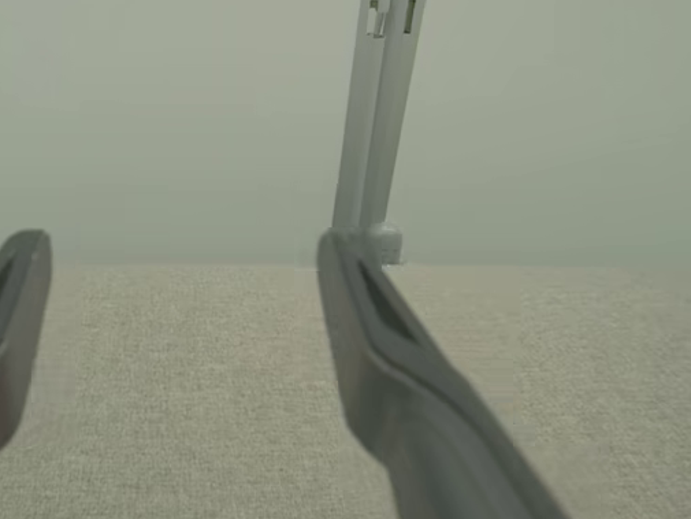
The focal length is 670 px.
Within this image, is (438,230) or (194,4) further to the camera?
(438,230)

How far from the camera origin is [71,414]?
0.298 metres

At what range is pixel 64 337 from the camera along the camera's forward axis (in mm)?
349

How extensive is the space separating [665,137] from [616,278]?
0.393m

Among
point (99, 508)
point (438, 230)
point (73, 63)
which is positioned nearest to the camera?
point (99, 508)

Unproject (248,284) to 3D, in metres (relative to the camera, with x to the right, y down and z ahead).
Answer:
(-0.062, 0.015, 0.441)

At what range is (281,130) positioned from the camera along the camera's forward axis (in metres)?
0.720

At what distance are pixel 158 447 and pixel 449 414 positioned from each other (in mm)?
240

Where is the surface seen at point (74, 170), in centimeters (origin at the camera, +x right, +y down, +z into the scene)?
(-28.8, -9.7, 67.9)

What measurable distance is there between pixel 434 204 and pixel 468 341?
1.431ft

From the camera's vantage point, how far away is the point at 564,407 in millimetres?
365

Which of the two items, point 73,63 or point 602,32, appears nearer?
point 73,63

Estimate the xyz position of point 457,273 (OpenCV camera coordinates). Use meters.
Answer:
(0.075, 0.008, 0.498)

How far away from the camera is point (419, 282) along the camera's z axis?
1.574 feet

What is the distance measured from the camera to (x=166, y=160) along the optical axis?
701 millimetres

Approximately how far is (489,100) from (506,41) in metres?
0.063

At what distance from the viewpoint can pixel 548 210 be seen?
34.00 inches

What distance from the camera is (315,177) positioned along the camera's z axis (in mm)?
757

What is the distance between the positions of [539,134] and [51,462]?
2.207 feet

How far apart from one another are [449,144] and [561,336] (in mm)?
405

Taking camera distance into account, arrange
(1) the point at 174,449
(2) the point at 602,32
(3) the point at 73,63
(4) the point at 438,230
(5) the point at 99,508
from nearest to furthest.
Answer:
(5) the point at 99,508 < (1) the point at 174,449 < (3) the point at 73,63 < (2) the point at 602,32 < (4) the point at 438,230

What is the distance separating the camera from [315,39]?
681 mm
